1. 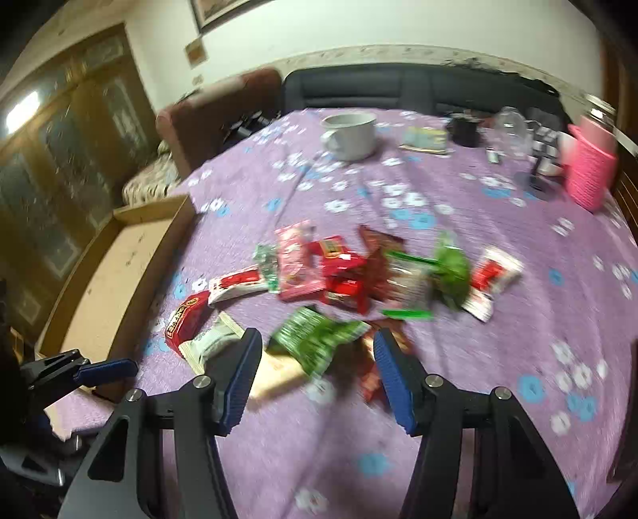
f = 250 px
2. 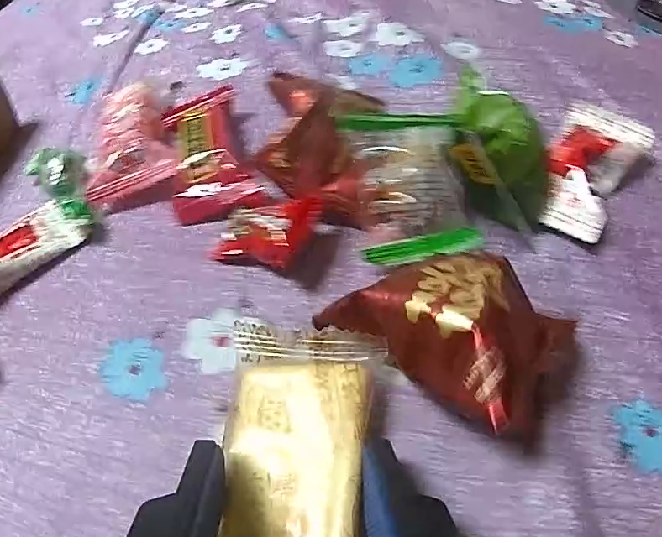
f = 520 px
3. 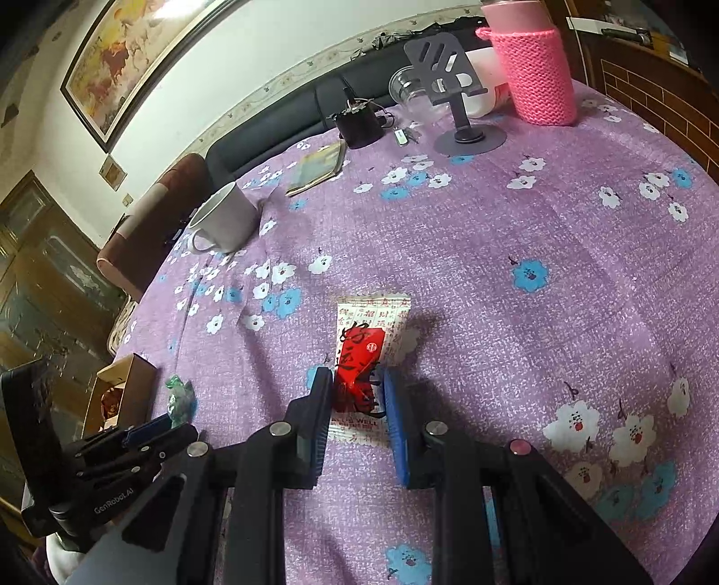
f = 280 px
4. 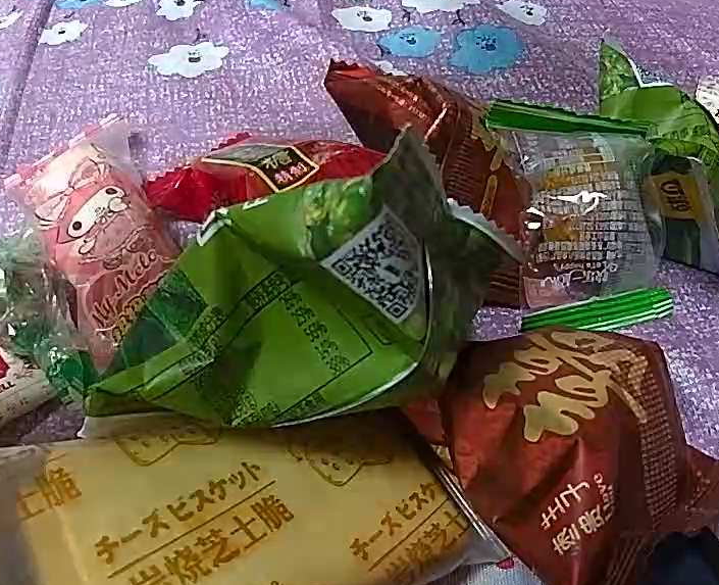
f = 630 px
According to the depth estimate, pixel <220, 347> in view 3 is 22 centimetres from the camera.
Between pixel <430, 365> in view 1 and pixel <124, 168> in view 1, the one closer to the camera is pixel <430, 365> in view 1.
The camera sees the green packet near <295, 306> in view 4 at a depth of 8 centimetres.
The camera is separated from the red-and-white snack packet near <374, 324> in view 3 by 13 centimetres.
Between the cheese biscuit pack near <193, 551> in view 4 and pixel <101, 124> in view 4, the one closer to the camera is the cheese biscuit pack near <193, 551> in view 4.
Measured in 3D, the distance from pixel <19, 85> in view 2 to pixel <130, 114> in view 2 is 16 centimetres.
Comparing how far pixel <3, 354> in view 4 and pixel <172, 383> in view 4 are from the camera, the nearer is pixel <172, 383> in view 4.
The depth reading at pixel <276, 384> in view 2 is 13 centimetres.
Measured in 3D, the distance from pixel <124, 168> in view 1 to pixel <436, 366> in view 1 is 351 centimetres.
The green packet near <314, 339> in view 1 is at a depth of 14 centimetres.
